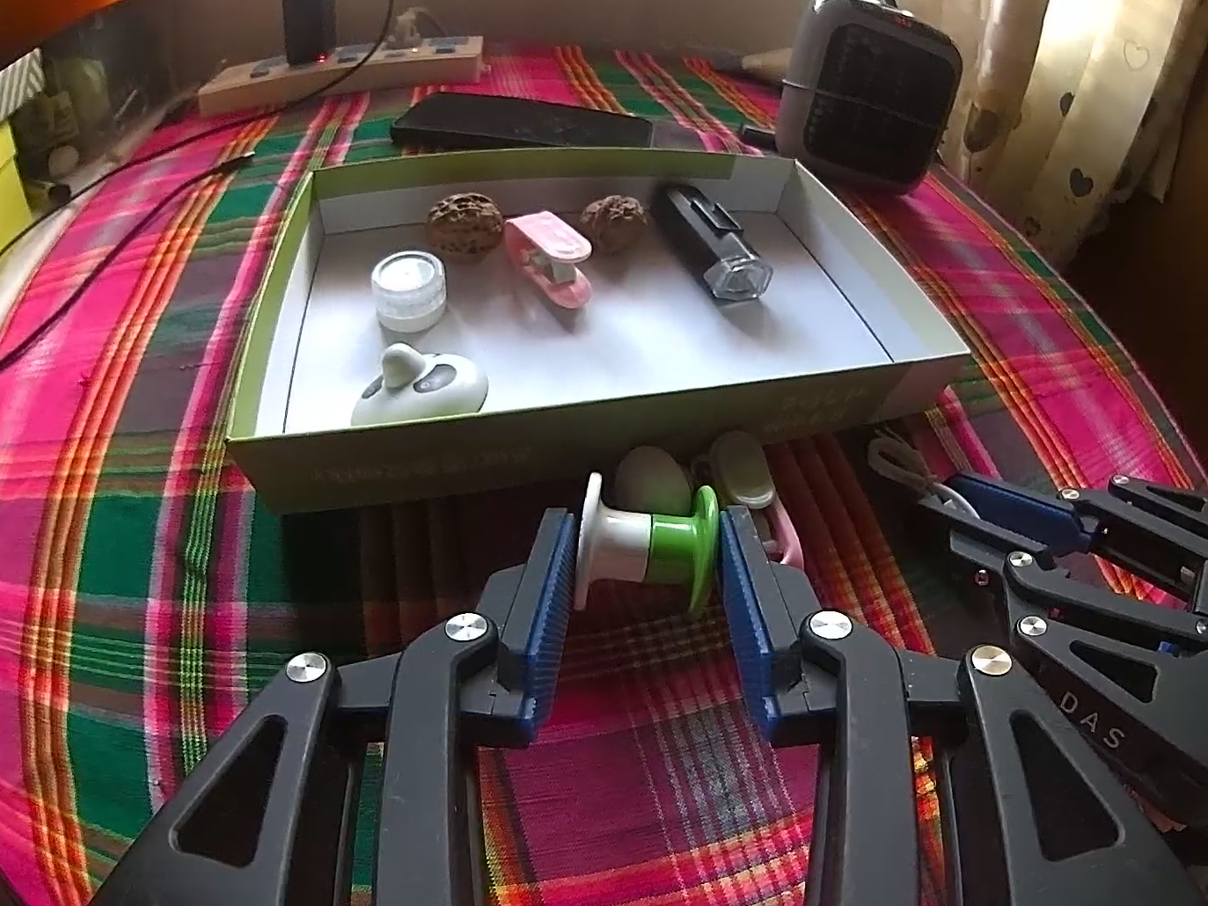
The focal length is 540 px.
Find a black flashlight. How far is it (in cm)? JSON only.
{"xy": [715, 244], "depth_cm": 21.8}
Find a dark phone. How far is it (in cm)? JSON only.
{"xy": [522, 121], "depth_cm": 29.8}
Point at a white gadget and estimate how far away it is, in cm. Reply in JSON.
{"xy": [420, 390], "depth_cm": 13.5}
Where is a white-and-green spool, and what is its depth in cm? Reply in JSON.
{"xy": [649, 552], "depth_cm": 11.6}
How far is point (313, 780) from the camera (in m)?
0.044
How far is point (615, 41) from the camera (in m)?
0.505
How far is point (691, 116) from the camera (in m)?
0.384
